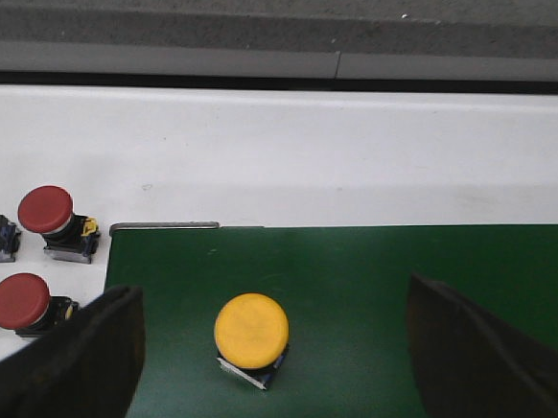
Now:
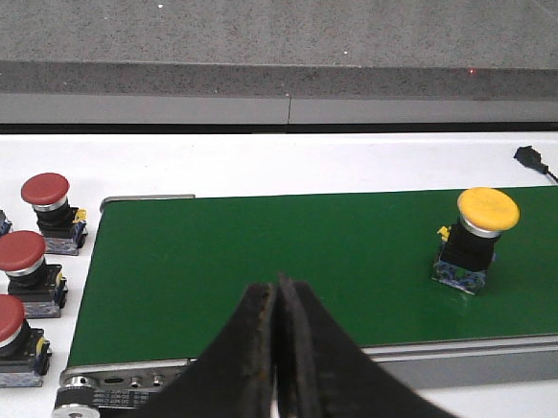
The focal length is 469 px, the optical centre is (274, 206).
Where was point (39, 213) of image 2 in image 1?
[43, 234]
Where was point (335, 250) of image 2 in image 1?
[384, 313]
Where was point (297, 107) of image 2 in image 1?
[349, 62]
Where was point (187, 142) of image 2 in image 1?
[213, 102]
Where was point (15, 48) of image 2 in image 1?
out of view
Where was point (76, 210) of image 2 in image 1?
[84, 219]
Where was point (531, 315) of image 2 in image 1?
out of view
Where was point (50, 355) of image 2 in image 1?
hidden
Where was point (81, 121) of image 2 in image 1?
[86, 71]
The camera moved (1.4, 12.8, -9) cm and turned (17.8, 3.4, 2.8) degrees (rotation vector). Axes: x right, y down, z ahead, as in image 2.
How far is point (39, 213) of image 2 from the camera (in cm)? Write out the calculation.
In image 1: (43, 234)
Lens distortion: small
With the camera's turn undone = (43, 234) rotated by (-17.8, -3.4, -2.8) degrees = (-7, 406)
Parallax in y = 406 - 213 = 193 px
Pixels from centre = 406 - 206 = 200 px
Depth = (focal length * move down - pixels from centre * move ahead) / parallax = (469 * 12.8 - 200 * (-9)) / 193 = (6003.2 - (-1800)) / 193 = 7803.2 / 193 = 40.4 cm
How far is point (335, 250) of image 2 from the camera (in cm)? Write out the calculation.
In image 1: (384, 313)
Lens distortion: small
With the camera's turn undone = (384, 313) rotated by (-17.8, -3.4, -2.8) degrees = (377, 475)
Parallax in y = 475 - 250 = 225 px
Pixels from centre = 475 - 206 = 269 px
Depth = (focal length * move down - pixels from centre * move ahead) / parallax = (469 * 12.8 - 269 * (-9)) / 225 = (6003.2 - (-2421)) / 225 = 8424.2 / 225 = 37.4 cm
